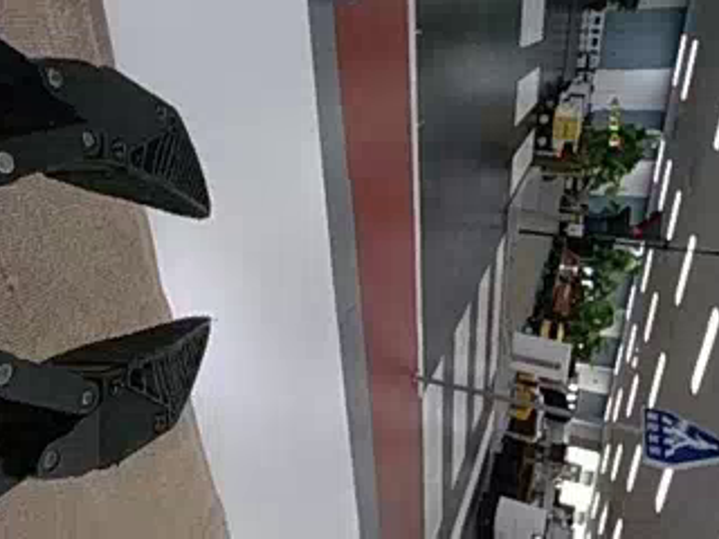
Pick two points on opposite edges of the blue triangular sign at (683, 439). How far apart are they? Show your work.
True span: about 43.4 cm
Edge pixels: (643, 439), (717, 439)
Span in pixels = 717 - 643 = 74 px
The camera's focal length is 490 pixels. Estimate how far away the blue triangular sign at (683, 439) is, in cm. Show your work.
Depth = focal length * true span / span in pixels = 490 * 43.4 / 74 = 287.4 cm
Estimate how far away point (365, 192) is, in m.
2.44
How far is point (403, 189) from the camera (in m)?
2.92
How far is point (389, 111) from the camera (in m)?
2.60
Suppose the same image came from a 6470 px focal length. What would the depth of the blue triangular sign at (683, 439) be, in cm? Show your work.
Depth = focal length * true span / span in pixels = 6470 * 43.4 / 74 = 3794.6 cm
